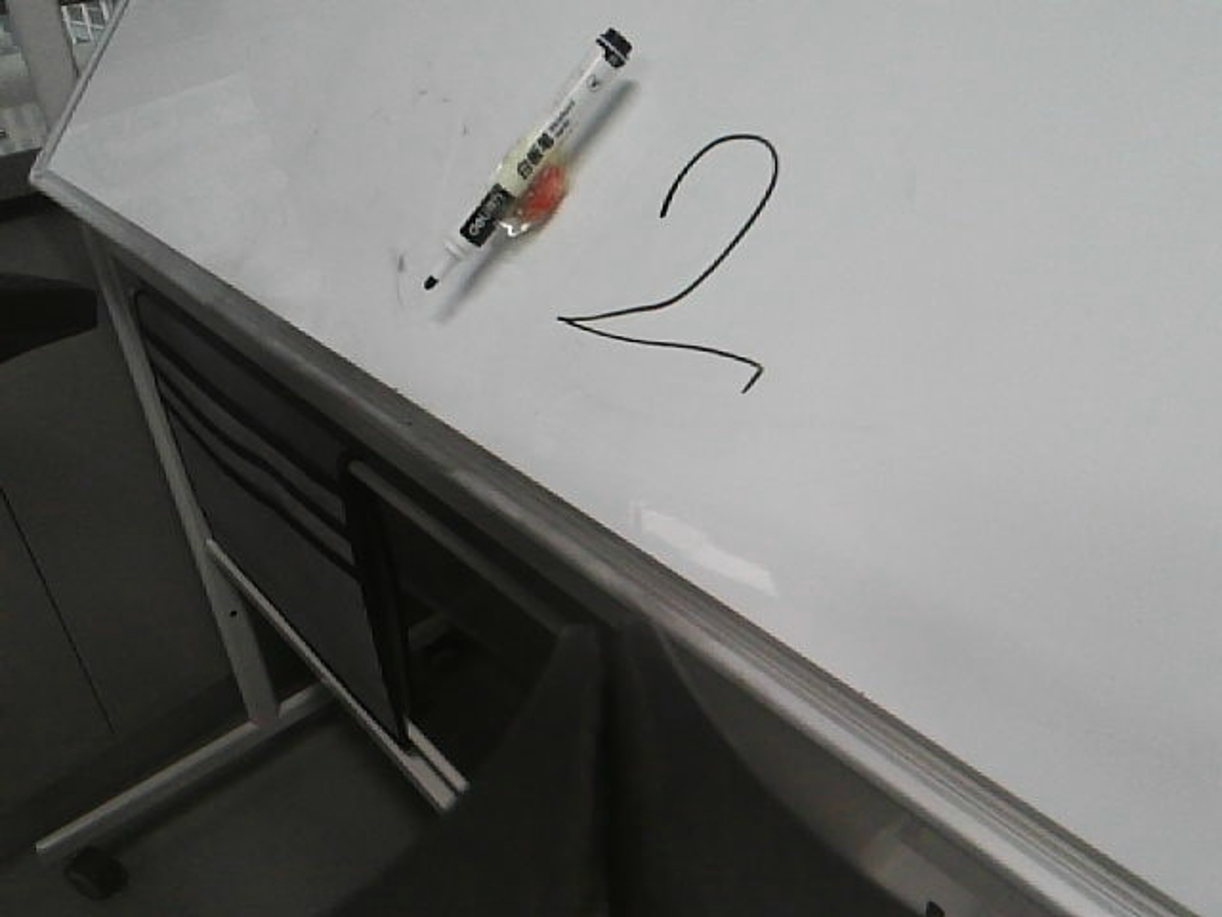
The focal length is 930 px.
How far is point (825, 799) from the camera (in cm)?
29.0
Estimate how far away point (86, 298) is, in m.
0.458
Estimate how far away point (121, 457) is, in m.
1.049
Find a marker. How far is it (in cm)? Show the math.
Pixel: (537, 148)
Edge pixels: (426, 286), (624, 38)
Apparent span = √((624 − 426)² + (286 − 38)²) = 317 px
True span ≈ 14.5 cm
Distance = focal length × true span ÷ apparent span = 930 × 14.5 ÷ 317 = 42.5 cm
